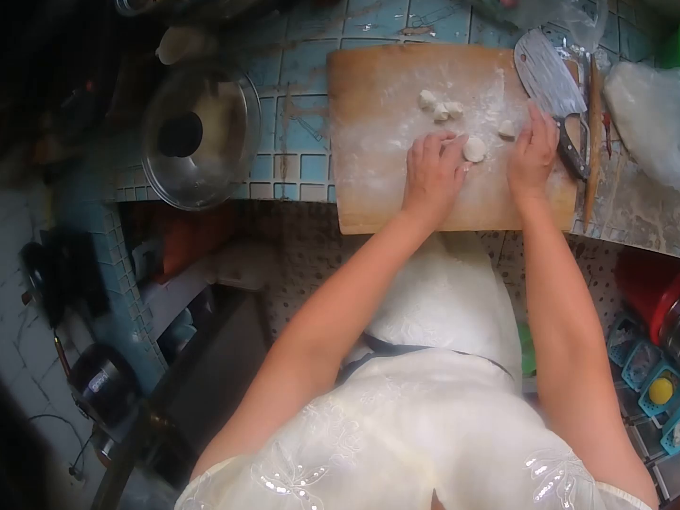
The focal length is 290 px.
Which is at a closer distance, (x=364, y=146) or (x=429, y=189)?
(x=429, y=189)

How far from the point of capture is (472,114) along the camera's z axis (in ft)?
1.175

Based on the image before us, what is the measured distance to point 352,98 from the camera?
386 millimetres

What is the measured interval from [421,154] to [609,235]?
0.419 m

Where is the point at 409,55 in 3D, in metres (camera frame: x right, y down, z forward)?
(0.083, -0.291, 0.344)

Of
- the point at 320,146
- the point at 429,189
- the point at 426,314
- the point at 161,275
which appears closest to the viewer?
the point at 429,189

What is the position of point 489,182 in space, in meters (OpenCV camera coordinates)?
(0.222, -0.114, 0.392)

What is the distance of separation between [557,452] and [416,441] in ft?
0.357

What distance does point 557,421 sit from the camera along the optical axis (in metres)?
0.186

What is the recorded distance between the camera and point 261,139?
1.532ft

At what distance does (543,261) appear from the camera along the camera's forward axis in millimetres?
282

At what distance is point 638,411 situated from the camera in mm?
705

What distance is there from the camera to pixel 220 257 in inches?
46.87

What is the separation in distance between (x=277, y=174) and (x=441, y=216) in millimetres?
286

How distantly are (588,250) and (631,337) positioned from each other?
27.62 inches

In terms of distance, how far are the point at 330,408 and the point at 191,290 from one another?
1058 mm

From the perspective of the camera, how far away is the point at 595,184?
0.345m

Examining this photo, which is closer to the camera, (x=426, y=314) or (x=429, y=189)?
(x=429, y=189)

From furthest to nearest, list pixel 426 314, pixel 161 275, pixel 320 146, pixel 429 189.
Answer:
pixel 161 275 > pixel 320 146 > pixel 426 314 > pixel 429 189

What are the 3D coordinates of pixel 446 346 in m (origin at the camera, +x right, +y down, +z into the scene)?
(0.136, 0.121, 0.351)

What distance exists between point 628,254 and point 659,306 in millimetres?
351

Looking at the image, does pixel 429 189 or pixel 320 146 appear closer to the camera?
pixel 429 189

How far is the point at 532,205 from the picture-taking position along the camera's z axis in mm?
307
